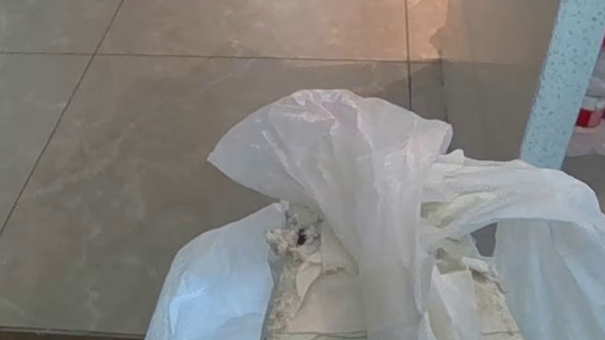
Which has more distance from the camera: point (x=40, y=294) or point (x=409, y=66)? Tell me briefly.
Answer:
Point (x=409, y=66) lies farther out.
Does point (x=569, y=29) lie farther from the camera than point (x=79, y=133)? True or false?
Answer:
False.
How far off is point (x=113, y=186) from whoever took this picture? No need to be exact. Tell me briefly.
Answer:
Depth: 105cm.
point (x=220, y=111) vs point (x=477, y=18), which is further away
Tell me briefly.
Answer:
My answer is point (x=220, y=111).
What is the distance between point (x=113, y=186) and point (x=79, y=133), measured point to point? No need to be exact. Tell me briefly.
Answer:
~16cm
